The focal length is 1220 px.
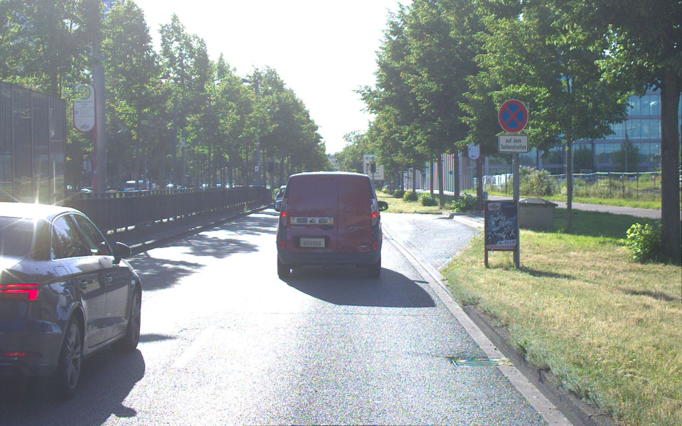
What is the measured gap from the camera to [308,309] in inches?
596

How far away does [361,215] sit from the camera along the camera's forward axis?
1939 centimetres

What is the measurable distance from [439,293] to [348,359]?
6.70m

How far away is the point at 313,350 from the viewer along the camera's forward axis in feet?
37.7

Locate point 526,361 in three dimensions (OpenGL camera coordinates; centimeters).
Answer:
(166, -134, -1072)

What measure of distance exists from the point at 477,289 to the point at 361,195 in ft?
12.8

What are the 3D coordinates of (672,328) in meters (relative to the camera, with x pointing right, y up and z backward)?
(3.24, -1.15, -11.79)

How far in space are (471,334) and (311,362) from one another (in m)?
2.67

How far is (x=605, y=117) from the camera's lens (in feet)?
109

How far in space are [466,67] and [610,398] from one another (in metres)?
44.9

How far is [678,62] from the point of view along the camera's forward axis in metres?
22.5

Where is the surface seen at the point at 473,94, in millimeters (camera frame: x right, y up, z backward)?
(5712, 4818, -51507)

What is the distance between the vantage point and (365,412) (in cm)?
843

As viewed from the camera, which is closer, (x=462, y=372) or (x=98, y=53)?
(x=462, y=372)

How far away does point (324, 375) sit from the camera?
1024 cm

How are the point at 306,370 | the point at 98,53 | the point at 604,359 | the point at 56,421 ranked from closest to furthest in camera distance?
the point at 56,421, the point at 604,359, the point at 306,370, the point at 98,53

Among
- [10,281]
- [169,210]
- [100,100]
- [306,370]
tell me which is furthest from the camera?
[169,210]

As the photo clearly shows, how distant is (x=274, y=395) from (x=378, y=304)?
6993mm

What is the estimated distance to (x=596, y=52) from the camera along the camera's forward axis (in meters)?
31.9

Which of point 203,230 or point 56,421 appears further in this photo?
point 203,230

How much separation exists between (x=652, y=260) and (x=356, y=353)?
1394cm

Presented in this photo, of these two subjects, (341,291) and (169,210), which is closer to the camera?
(341,291)

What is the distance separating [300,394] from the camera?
9.23m
